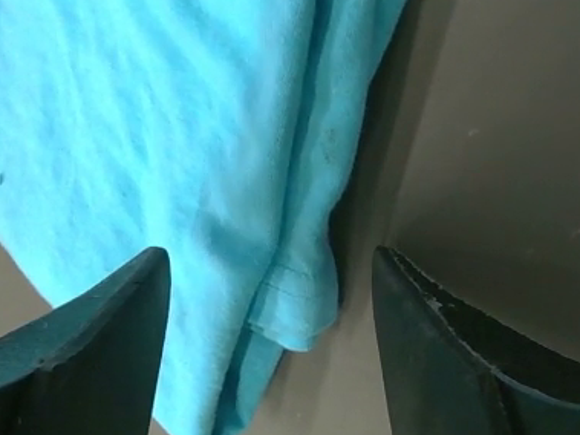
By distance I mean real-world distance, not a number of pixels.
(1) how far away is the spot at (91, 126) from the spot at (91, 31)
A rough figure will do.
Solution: 3 centimetres
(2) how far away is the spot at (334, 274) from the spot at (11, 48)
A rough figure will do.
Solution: 15 centimetres
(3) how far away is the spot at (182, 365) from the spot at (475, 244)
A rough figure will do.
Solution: 9 centimetres
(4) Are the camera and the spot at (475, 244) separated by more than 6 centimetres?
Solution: yes
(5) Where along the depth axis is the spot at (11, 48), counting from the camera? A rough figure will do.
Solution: 22 centimetres
